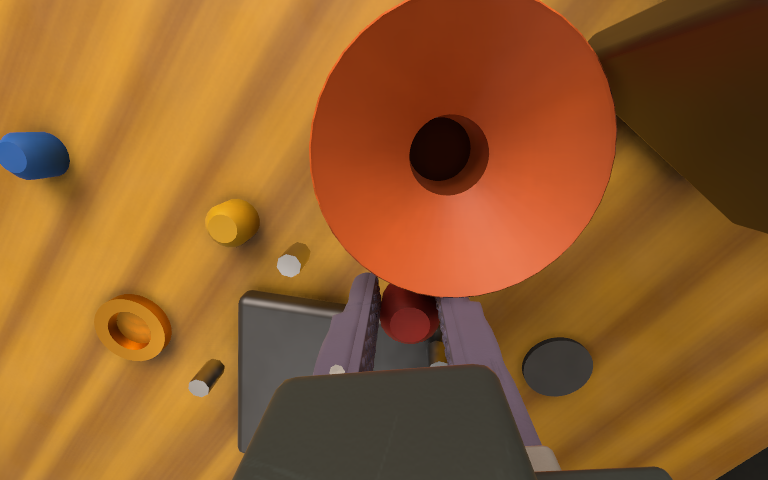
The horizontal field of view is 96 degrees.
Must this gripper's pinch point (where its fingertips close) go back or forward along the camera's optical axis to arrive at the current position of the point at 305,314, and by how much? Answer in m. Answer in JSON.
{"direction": "forward", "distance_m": 0.061}

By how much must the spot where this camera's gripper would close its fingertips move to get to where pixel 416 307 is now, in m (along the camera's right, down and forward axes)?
(0.003, 0.008, -0.015)

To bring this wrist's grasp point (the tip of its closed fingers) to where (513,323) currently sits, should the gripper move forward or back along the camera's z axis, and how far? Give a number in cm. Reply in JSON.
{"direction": "forward", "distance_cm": 7.5}

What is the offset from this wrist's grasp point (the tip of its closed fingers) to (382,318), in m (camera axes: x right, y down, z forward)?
(-0.012, 0.014, -0.008)

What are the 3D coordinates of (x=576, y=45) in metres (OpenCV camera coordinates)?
(0.057, -0.058, 0.103)

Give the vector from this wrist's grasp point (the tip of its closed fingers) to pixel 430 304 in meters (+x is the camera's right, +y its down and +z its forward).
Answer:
(0.010, 0.007, -0.012)

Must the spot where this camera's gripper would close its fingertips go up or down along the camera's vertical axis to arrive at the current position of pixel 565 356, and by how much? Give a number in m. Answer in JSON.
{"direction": "down", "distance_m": 0.060}

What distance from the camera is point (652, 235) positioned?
0.218 meters

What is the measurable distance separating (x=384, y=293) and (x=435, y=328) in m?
0.030

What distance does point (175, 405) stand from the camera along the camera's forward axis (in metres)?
0.282

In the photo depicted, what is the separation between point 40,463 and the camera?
31.1 cm

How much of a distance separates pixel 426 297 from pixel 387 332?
0.025m

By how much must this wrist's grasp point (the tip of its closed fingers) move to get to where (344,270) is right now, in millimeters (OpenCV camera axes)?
(-38, -1, 69)

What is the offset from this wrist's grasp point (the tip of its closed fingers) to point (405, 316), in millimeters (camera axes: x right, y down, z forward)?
(-1, 12, -14)

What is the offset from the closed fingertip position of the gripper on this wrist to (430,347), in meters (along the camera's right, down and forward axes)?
(0.019, 0.048, 0.057)

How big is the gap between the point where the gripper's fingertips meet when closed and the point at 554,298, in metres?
0.126

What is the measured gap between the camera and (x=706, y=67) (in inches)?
3.01

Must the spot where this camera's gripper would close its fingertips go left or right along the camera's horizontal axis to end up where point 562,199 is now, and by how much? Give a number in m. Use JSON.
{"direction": "right", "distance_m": 0.052}

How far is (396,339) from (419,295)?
0.024 meters

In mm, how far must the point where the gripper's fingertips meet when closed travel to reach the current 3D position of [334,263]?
82
